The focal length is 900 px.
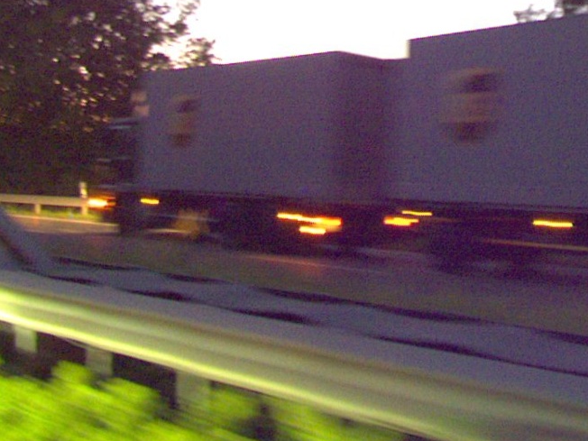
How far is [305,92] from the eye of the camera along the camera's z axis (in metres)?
17.7

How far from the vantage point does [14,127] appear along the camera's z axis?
4370cm

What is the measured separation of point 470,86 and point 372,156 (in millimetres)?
2984

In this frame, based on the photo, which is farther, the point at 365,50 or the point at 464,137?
the point at 365,50

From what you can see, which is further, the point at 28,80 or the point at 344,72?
the point at 28,80

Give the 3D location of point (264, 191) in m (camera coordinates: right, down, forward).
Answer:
(-0.54, -0.57, 18.71)

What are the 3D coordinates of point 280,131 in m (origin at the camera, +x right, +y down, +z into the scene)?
(-0.24, -1.76, 18.38)

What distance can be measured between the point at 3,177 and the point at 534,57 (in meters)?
36.4

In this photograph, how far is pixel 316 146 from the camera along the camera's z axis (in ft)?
57.0

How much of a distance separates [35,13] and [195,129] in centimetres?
2057

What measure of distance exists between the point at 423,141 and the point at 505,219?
11.3 feet

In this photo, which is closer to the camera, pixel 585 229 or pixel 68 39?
pixel 585 229

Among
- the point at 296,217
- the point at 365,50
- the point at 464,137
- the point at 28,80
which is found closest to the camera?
the point at 464,137

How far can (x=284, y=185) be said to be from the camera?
59.7 feet

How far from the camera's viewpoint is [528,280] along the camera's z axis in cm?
1374

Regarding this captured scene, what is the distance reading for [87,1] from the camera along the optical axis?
37.8 m

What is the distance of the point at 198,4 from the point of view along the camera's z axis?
41338 millimetres

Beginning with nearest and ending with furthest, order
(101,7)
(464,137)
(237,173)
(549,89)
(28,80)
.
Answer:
(549,89) → (464,137) → (237,173) → (28,80) → (101,7)

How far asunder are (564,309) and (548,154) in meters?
3.19

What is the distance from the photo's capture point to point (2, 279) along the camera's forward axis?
6230mm

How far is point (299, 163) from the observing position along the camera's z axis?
58.3 ft

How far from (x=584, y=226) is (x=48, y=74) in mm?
28388

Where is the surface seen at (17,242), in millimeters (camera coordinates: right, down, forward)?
(-2035, 146, 7348)
